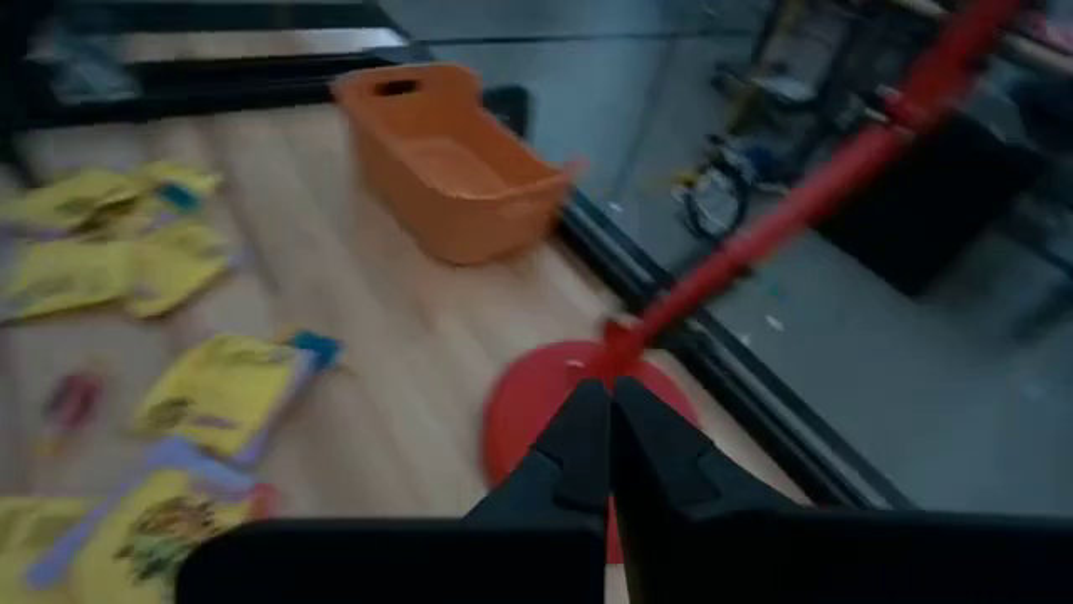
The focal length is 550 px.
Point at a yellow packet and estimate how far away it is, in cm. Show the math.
Location: (180, 254)
Edge pixels: (131, 289), (216, 233)
Span in the image = √((216 − 131)² + (289 − 233)²) = 102 px
Physical span ≈ 6.6 cm
Distance = focal length × physical span ÷ span in the image = 550 × 6.6 ÷ 102 = 35.6 cm
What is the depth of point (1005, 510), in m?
1.475
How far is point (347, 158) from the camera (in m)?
0.521
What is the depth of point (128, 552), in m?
0.248
